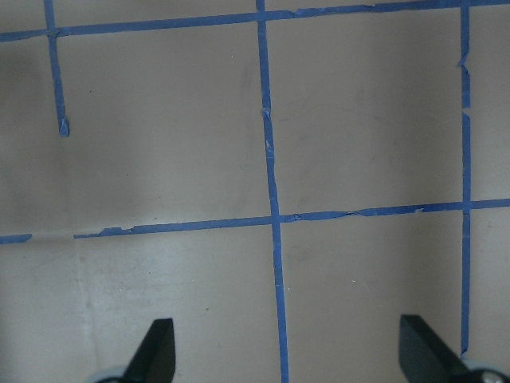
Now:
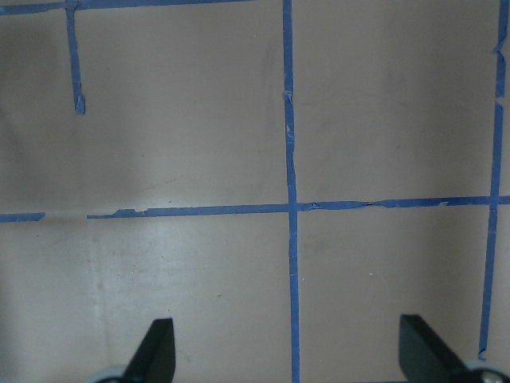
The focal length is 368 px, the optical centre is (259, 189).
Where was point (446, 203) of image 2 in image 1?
[421, 210]
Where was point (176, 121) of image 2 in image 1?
[159, 140]
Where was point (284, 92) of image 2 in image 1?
[263, 109]
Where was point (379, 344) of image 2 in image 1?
[365, 349]
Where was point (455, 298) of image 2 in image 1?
[435, 301]
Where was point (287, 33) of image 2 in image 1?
[263, 54]
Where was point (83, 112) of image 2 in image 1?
[67, 135]
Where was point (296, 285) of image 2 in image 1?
[282, 295]
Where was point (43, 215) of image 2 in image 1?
[30, 236]
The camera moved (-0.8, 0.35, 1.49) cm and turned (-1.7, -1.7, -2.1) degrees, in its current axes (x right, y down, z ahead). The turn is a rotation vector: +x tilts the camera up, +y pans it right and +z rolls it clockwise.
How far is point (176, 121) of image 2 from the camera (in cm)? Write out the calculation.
Same point in image 1: (159, 140)
Lens distortion: small
Corrected for the turn = (159, 140) rotated by (1.7, 1.7, 2.1) degrees = (172, 126)
Parallax in y = 126 - 121 = 5 px, too small to triangulate
Depth by eye: about 42.9 cm
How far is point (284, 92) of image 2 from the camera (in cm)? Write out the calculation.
Same point in image 1: (263, 109)
Lens distortion: small
Corrected for the turn = (263, 109) rotated by (1.7, 1.7, 2.1) degrees = (277, 98)
Parallax in x = 277 - 284 = -7 px, too small to triangulate
Depth by eye: about 42.1 cm
